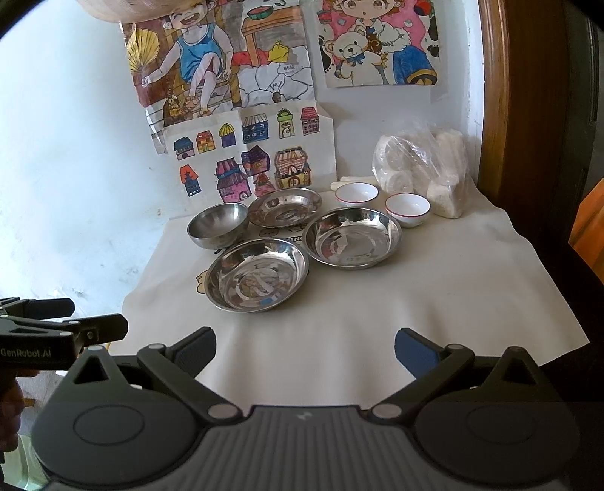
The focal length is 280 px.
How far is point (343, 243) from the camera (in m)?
0.49
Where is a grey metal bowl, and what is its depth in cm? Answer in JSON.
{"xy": [256, 275], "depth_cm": 47.0}
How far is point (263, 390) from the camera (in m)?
0.32
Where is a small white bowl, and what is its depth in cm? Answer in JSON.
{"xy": [416, 212], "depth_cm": 51.6}
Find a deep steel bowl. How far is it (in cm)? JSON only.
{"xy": [214, 222], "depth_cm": 56.9}
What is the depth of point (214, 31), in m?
0.41
